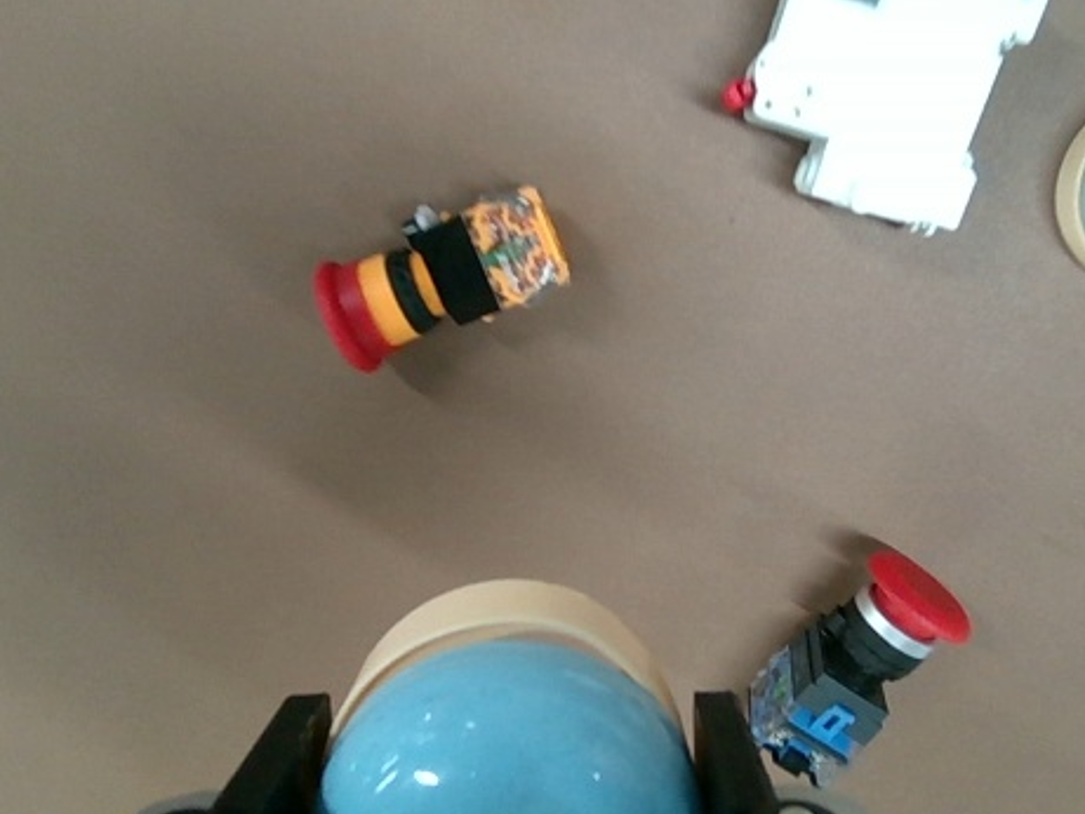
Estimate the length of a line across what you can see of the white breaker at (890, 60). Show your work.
Real span ≈ 6.1 cm
Edge pixels: (778, 15), (986, 98)
Apparent span = √((986 - 778)² + (98 - 15)²) = 224 px
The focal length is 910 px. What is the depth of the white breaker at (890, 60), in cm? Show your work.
Depth = focal length × real span / apparent span = 910 × 6.1 / 224 = 24.8 cm
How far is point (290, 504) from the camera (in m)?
0.336
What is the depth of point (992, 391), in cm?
30.0
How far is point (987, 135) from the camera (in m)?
0.281
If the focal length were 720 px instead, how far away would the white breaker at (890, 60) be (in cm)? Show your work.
Depth = focal length × real span / apparent span = 720 × 6.1 / 224 = 19.6 cm
